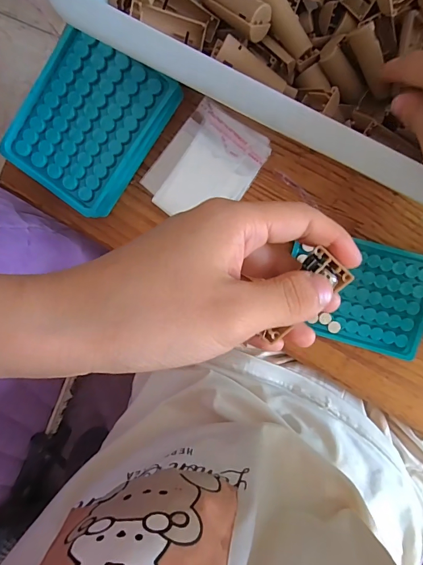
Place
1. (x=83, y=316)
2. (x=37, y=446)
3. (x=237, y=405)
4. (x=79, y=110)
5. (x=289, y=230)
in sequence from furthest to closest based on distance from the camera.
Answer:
(x=37, y=446) > (x=237, y=405) > (x=79, y=110) > (x=289, y=230) > (x=83, y=316)

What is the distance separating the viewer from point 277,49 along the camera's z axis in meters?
0.255

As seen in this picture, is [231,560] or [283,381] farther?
[283,381]

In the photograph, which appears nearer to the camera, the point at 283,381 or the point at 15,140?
the point at 15,140

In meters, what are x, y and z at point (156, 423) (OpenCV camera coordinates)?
(-0.049, 0.125, 0.334)

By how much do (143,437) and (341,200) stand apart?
268 millimetres

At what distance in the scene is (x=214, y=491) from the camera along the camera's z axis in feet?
0.725

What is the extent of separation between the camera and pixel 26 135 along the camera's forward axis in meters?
0.309

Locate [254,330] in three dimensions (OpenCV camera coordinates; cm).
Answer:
(1.6, 1.7, 13.4)

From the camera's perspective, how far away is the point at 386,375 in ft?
1.149

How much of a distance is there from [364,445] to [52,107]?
399 millimetres

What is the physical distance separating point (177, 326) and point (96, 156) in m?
0.236

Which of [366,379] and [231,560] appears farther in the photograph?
[366,379]

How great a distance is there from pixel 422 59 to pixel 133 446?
0.329m

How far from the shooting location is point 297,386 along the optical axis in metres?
0.366

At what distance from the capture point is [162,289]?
0.404 ft

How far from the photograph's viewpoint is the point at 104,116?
0.995 ft

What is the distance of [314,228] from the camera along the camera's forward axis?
6.15 inches

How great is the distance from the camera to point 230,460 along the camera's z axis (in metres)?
0.264

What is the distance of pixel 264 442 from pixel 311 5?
12.52 inches

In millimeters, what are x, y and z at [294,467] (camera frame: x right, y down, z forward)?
(67, 148, 297)

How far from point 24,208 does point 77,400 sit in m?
0.258

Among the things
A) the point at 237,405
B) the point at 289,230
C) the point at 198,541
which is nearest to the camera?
the point at 289,230
